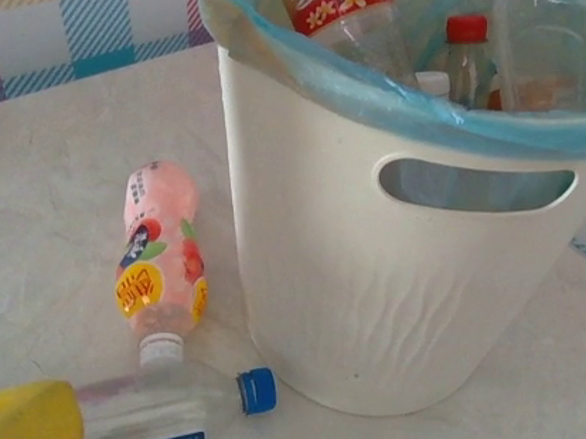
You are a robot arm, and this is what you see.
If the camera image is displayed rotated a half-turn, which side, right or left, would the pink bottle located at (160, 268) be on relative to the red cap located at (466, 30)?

right

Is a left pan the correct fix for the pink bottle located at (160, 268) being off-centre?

yes

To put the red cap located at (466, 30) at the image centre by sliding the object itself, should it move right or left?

left

